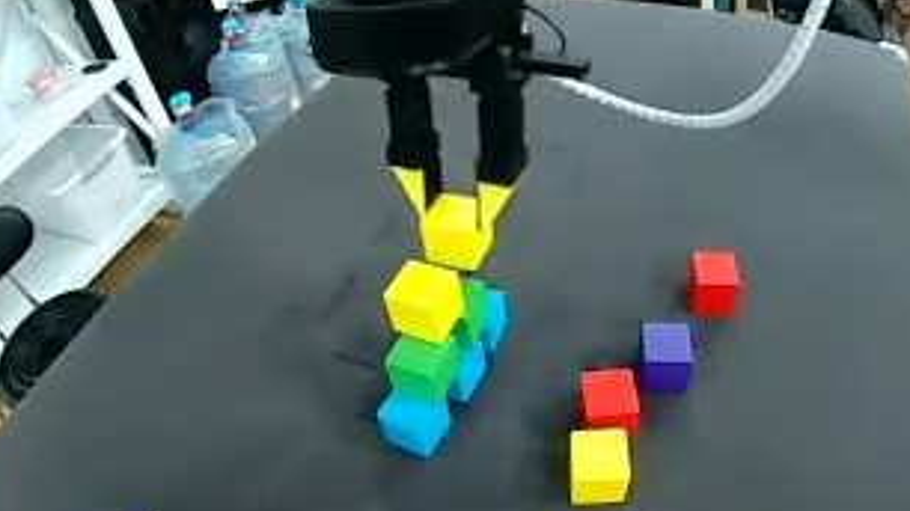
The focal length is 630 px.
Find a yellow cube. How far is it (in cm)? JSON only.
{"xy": [423, 295], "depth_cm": 33.1}
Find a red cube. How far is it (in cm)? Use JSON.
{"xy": [608, 390], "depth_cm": 33.2}
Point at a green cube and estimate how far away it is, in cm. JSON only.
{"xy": [423, 366], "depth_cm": 33.7}
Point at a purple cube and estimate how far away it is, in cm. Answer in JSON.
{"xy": [667, 360], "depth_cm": 33.3}
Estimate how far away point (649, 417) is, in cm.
34.5
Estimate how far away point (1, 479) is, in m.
0.424
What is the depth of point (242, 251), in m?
0.540
